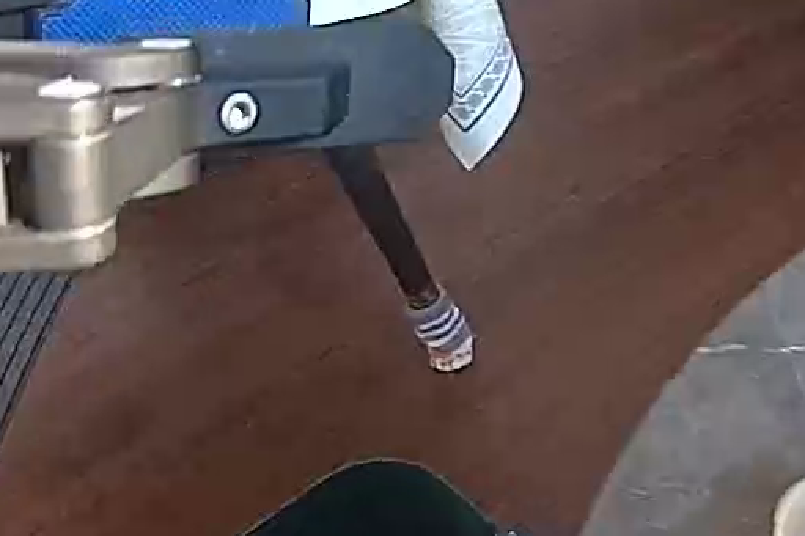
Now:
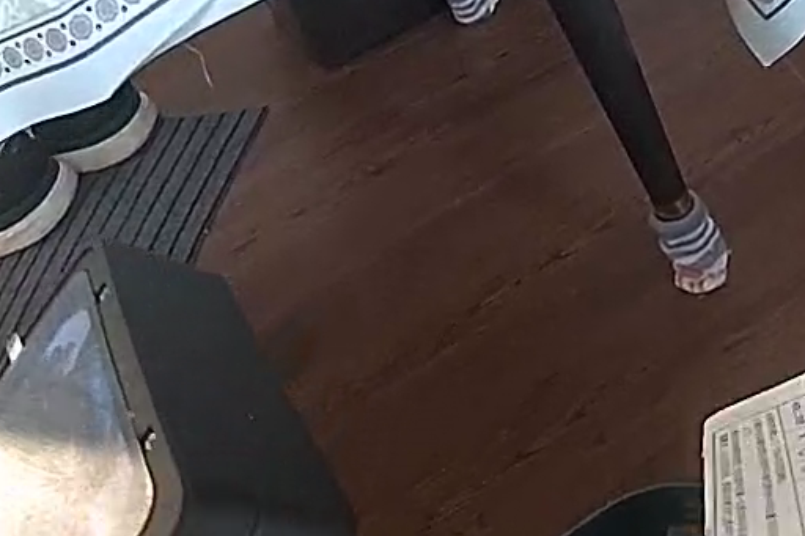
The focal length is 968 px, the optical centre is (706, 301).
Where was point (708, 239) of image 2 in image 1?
[453, 325]
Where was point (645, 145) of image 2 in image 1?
[394, 243]
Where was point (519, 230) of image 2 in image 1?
[305, 326]
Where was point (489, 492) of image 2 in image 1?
hidden
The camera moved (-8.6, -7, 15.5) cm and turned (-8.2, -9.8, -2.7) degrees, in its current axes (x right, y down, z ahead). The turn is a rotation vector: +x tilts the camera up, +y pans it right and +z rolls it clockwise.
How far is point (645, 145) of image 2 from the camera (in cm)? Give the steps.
Match in image 1: (394, 243)
Lens distortion: too large to triangulate
Depth by eye ≈ 72.0 cm
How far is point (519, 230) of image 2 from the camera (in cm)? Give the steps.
Match in image 1: (305, 326)
Lens distortion: too large to triangulate
Depth by eye ≈ 90.7 cm
